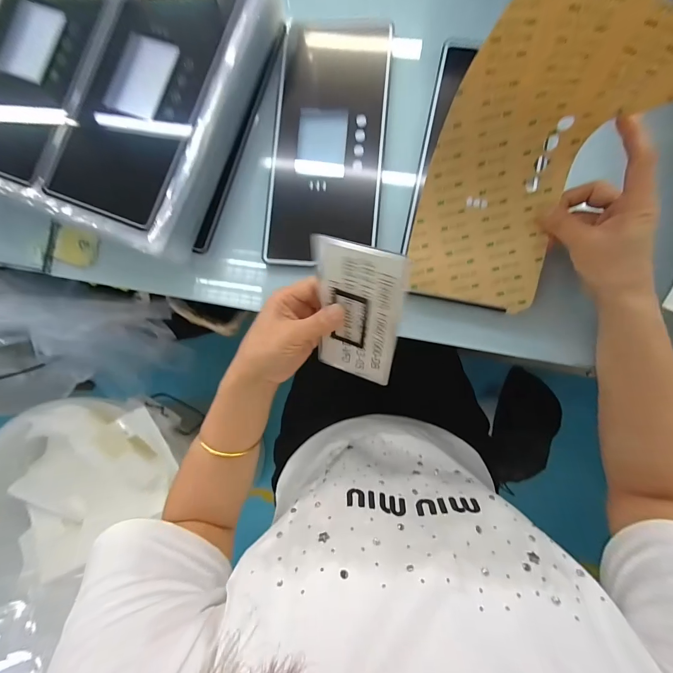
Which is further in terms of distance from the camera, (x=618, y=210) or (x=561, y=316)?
(x=561, y=316)

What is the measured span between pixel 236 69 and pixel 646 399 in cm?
50.0

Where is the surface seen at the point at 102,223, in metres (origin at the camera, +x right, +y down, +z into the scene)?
(-0.233, -0.112, 0.329)

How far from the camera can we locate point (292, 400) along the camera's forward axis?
0.610 metres

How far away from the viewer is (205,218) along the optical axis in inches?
14.70

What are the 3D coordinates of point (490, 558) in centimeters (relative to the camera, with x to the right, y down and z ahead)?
(10.3, 14.9, 22.2)

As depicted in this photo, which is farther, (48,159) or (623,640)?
(48,159)

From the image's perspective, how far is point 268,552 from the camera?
0.231 meters

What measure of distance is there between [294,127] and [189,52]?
12.0 cm

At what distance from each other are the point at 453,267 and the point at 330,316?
5.55 inches

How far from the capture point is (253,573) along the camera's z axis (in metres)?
0.219

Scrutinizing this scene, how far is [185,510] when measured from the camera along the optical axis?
338 mm

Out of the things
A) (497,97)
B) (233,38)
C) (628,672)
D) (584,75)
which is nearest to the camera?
(628,672)

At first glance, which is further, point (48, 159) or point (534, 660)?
point (48, 159)

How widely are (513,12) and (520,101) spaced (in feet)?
0.253

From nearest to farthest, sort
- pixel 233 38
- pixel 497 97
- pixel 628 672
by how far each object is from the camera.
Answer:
pixel 628 672 → pixel 497 97 → pixel 233 38

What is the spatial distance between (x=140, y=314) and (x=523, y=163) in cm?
57.5

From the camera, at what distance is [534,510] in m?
0.740

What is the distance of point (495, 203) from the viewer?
0.324 metres

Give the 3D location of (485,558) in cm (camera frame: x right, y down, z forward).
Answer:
(10.0, 14.9, 22.1)

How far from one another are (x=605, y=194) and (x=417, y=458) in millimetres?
331

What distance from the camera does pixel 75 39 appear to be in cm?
34.5

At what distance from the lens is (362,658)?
16.8 cm
